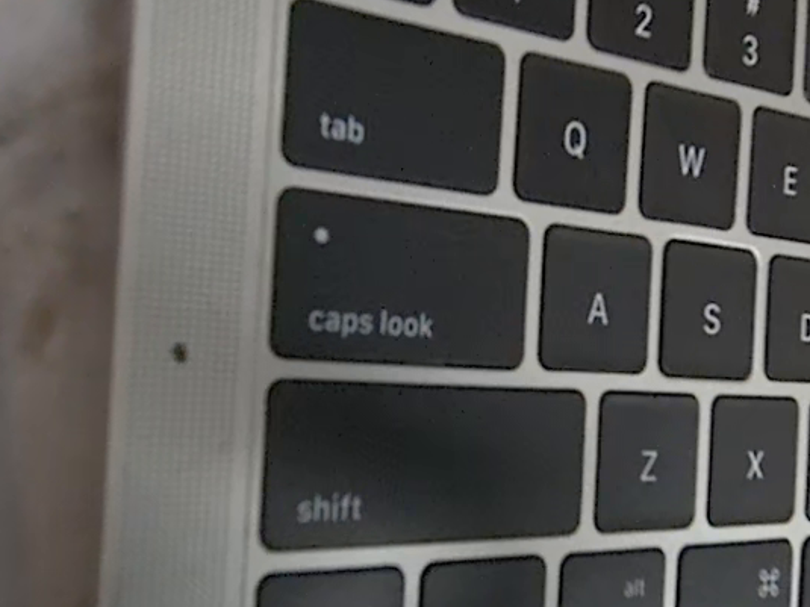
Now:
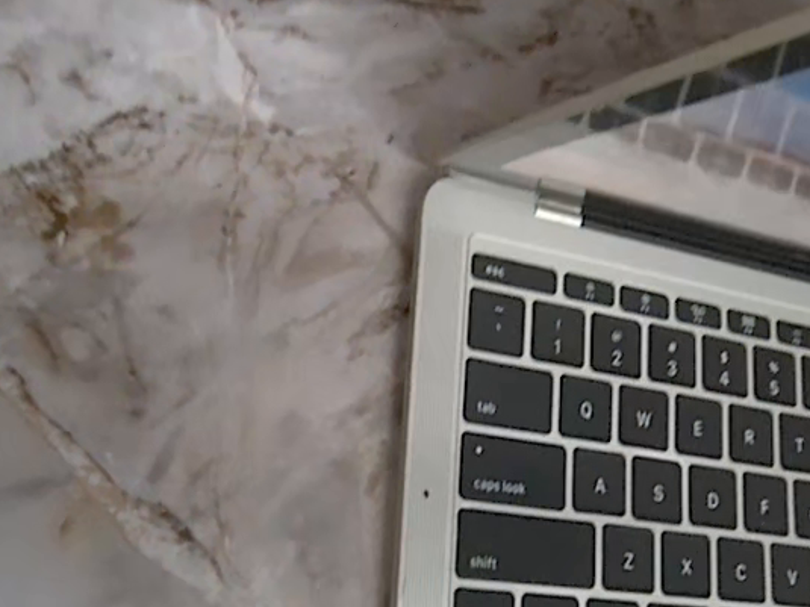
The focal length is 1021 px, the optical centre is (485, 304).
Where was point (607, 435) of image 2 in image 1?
[617, 195]
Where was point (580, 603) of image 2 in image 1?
[549, 566]
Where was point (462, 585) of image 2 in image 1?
[277, 565]
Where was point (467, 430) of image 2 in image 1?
[292, 185]
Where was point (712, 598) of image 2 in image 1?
[795, 521]
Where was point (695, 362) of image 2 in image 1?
[793, 40]
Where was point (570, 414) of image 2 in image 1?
[539, 146]
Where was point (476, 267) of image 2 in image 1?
out of view
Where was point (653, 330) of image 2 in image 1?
out of view
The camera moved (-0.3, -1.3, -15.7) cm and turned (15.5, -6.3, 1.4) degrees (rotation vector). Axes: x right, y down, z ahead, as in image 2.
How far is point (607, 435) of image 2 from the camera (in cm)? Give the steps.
Same point in image 1: (617, 195)
Lens distortion: small, but non-square pixels can throw off triangulation
Depth by eye ≈ 27.9 cm
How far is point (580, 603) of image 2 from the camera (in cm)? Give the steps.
Same point in image 1: (549, 566)
Lens distortion: small, but non-square pixels can throw off triangulation
Depth by eye ≈ 26.4 cm
